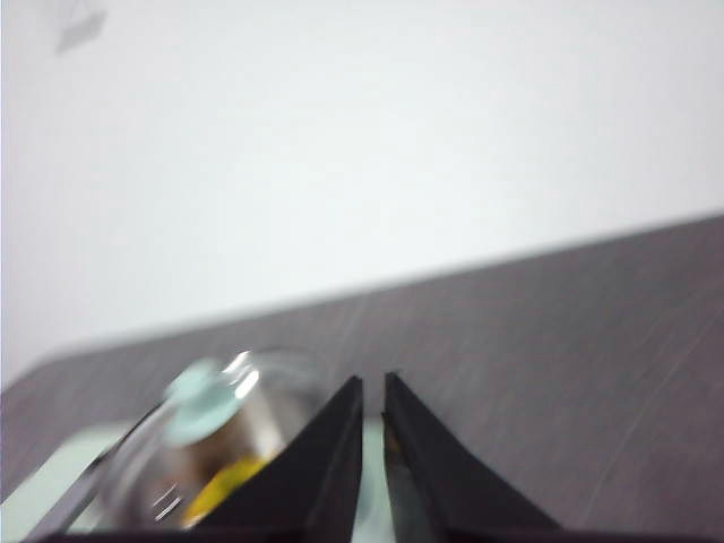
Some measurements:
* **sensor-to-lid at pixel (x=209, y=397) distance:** 0.325m.
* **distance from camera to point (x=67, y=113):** 0.771m.
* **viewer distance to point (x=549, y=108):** 0.649m.
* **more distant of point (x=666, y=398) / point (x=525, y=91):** Point (x=525, y=91).
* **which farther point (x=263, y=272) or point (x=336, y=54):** Point (x=263, y=272).
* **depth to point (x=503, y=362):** 0.536m.
